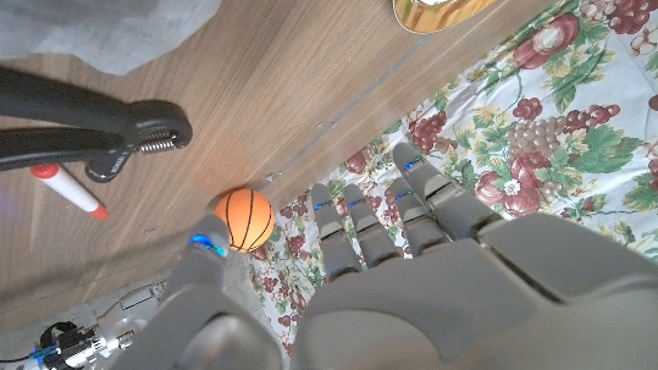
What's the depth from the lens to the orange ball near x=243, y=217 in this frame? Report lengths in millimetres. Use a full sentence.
Relative to the camera, the orange ball near x=243, y=217 sits at a depth of 495 mm.
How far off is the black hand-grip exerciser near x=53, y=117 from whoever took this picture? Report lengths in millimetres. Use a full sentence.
The black hand-grip exerciser near x=53, y=117 sits 183 mm from the camera.
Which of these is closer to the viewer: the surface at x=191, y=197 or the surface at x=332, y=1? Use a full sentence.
Of the surface at x=191, y=197 and the surface at x=332, y=1, the one in front from the camera's view is the surface at x=332, y=1.
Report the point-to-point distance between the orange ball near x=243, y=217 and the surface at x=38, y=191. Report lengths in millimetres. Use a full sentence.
A string stretched from the orange ball near x=243, y=217 to the surface at x=38, y=191 would measure 263 mm.
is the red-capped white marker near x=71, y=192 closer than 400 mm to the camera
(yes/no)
Yes
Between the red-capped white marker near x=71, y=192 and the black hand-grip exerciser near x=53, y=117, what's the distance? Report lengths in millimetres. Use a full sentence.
The distance from the red-capped white marker near x=71, y=192 to the black hand-grip exerciser near x=53, y=117 is 123 mm.
